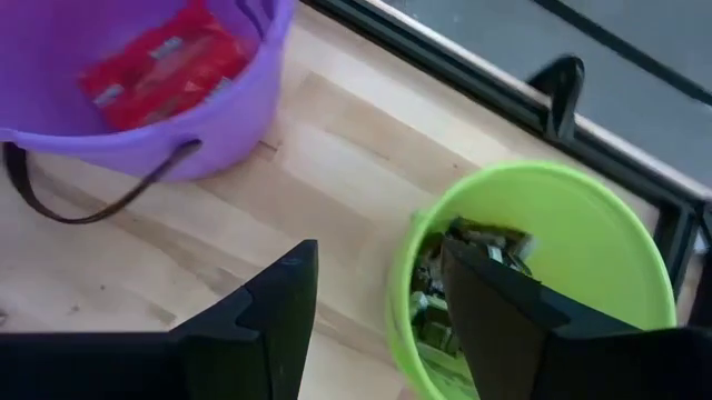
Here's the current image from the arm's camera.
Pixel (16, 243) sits 255 millimetres from the camera.
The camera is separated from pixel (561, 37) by 1386 millimetres.
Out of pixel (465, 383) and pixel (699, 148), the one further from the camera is pixel (699, 148).
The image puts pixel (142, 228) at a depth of 269 millimetres.
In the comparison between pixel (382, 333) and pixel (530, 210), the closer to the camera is pixel (530, 210).
